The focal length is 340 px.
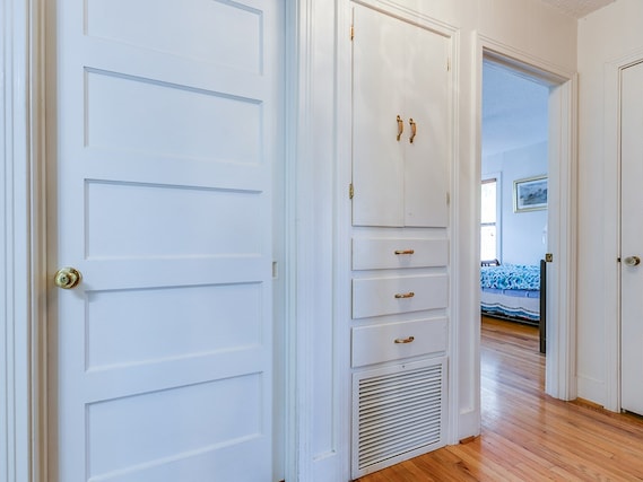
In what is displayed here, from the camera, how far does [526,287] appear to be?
4400mm

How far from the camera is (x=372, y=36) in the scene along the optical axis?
1588 millimetres

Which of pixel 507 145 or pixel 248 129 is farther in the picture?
pixel 507 145

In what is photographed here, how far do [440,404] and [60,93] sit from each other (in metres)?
2.10

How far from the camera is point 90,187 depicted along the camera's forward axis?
3.70ft

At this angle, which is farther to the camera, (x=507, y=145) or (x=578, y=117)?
(x=507, y=145)

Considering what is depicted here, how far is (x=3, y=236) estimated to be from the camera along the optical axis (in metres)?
0.96

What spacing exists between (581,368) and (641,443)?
1.88 ft

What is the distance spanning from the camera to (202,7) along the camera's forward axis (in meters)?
1.31

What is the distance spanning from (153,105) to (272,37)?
61 cm

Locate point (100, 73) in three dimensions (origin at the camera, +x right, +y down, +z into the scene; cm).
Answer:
(-76, -57, 114)

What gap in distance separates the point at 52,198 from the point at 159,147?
1.25 ft

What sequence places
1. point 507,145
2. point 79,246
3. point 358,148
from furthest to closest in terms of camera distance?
1. point 507,145
2. point 358,148
3. point 79,246

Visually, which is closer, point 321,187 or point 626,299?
point 321,187

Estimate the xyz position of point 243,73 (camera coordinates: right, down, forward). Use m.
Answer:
(-0.32, -0.68, 1.39)

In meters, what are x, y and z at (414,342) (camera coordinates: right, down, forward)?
(0.45, 0.50, 1.71)

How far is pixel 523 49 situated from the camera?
2.14 meters

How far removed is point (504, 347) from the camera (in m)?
3.53

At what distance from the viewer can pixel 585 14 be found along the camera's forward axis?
2373 millimetres

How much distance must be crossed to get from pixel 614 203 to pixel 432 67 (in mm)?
1526

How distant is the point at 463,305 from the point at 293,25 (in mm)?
1601

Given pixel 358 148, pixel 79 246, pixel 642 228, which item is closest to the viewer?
pixel 79 246

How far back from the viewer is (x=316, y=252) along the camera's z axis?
57.9 inches
